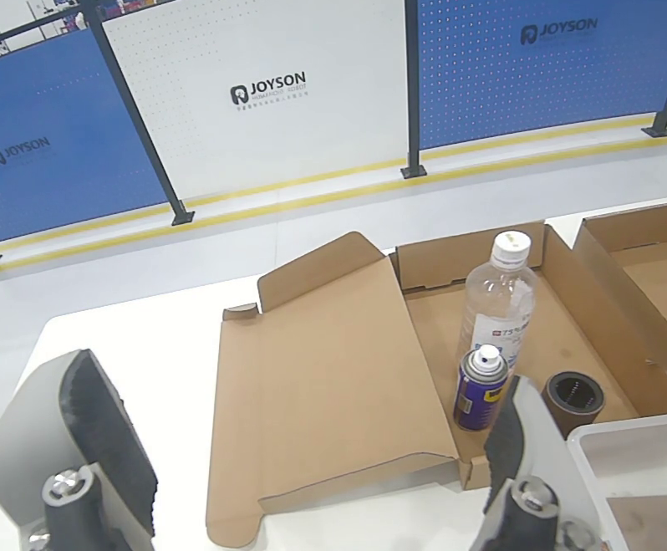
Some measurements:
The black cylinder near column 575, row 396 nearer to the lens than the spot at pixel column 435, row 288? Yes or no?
yes

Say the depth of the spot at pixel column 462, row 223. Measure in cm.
Roughly 211.0 cm from the viewpoint.

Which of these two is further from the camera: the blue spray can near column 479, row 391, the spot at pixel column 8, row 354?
I'd go with the spot at pixel column 8, row 354.

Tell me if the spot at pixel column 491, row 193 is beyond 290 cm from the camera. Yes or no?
no

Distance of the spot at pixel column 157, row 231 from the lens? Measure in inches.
The depth is 101.0 in.

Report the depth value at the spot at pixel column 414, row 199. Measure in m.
Approximately 2.355 m.

